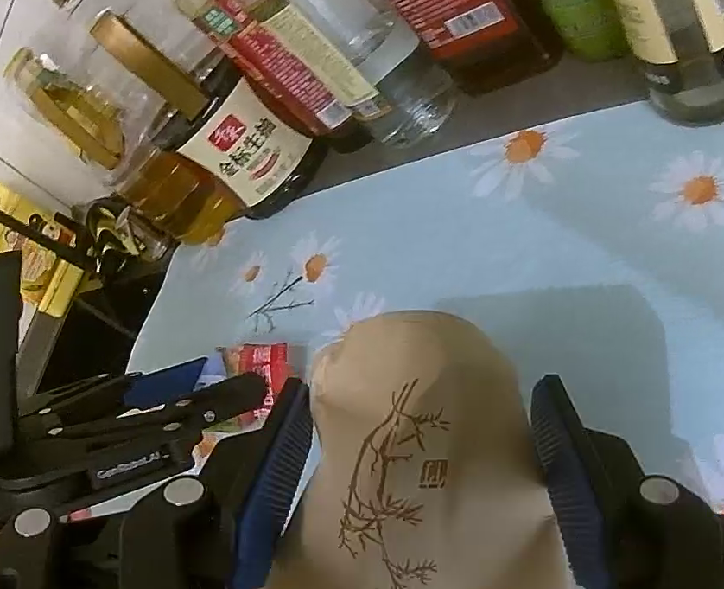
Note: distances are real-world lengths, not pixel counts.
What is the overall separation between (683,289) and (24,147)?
34.40 inches

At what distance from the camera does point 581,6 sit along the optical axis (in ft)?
0.742

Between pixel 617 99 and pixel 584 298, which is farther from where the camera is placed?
pixel 617 99

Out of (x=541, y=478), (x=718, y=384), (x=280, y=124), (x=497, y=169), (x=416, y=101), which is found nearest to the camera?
(x=541, y=478)

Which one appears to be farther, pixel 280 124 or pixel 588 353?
pixel 280 124

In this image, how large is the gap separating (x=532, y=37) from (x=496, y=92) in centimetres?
4.5

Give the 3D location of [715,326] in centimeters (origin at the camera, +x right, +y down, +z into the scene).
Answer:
(12.2, 1.3, 15.5)

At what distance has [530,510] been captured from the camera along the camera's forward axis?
9.8cm

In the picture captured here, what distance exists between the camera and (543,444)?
0.339ft

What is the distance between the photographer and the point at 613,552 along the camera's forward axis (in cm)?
6.6

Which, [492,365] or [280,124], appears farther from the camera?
[280,124]

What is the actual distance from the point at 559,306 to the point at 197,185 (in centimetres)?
34.6

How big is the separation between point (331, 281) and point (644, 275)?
7.31 inches

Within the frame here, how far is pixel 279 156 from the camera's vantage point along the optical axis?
38.0cm

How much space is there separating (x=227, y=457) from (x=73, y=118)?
1.302 ft

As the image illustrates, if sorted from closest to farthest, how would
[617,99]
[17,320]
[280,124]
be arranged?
[17,320], [617,99], [280,124]

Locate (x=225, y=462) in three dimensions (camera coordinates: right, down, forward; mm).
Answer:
(-25, 31, 91)

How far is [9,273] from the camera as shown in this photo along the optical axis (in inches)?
6.73

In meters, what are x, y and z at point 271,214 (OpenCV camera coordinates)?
(-0.072, -0.063, 0.414)

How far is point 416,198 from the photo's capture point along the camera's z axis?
302mm

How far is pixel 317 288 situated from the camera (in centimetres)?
32.5

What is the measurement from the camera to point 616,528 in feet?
0.226

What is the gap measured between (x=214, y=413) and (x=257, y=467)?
0.157 metres
